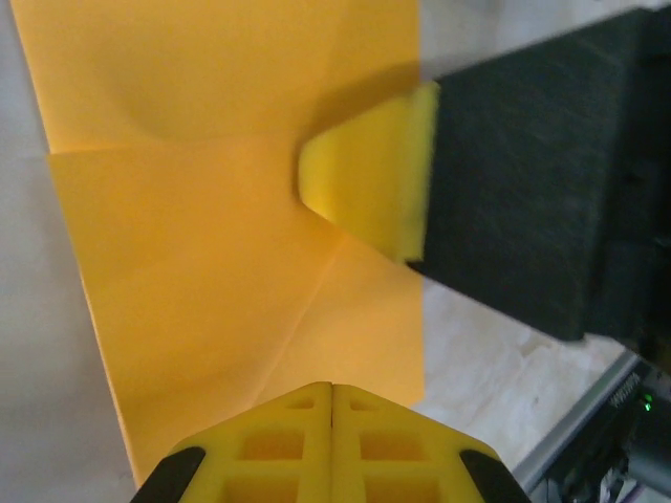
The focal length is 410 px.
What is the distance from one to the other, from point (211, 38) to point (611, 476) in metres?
0.358

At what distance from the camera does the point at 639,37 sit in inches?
2.69

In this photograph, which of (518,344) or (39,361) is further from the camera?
(518,344)

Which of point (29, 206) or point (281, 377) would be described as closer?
point (29, 206)

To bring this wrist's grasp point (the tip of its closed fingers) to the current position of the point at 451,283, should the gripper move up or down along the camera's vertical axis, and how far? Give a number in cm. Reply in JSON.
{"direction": "up", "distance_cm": 2.9}

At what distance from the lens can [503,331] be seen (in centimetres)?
18.5

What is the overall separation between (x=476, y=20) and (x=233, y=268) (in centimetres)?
11.4

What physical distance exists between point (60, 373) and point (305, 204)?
6.7 centimetres

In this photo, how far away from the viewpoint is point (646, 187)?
75 mm

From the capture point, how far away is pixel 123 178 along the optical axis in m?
0.083

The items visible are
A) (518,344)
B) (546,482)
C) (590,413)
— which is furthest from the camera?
(590,413)

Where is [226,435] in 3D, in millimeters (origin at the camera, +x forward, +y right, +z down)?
(68, -17, 30)

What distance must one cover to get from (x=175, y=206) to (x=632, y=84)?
9.0 centimetres

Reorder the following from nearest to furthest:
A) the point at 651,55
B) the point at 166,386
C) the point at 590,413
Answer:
the point at 651,55 < the point at 166,386 < the point at 590,413

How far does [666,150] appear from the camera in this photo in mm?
75

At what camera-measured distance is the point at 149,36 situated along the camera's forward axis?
0.265ft

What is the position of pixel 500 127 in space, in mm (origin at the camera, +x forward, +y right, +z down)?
(72, 30, -22)

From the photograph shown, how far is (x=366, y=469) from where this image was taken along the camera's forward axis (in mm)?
59

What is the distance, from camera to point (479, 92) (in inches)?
2.84

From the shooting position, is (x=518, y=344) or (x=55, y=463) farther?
(x=518, y=344)

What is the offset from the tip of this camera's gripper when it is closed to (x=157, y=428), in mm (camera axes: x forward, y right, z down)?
(4, -41, 7)

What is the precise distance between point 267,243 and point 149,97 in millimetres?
42

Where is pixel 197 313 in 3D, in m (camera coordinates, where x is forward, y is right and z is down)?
(0.098, -0.031, 0.014)

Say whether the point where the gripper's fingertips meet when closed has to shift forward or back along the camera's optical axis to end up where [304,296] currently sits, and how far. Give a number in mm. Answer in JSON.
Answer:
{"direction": "forward", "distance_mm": 22}

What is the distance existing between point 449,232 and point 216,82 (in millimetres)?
59

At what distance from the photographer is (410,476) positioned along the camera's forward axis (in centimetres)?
5.9

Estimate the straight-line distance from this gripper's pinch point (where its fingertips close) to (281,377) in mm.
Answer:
26
